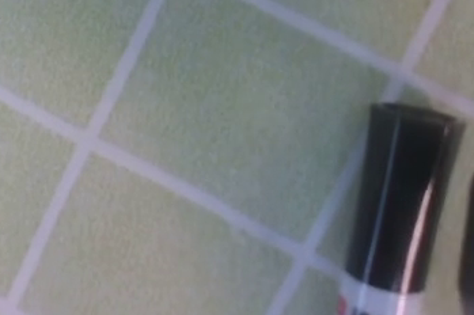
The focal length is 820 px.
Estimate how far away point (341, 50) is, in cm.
15.7
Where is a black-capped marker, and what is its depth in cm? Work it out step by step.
Pixel: (413, 141)
Edges: (351, 242), (429, 255)
Size in pixels = √((429 - 351)² + (255 - 242)²) = 79 px
Actual size ≈ 1.4 cm
Depth = focal length × actual size / size in pixels = 820 × 1.4 / 79 = 14.5 cm
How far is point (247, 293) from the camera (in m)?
0.164
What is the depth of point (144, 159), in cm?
16.5
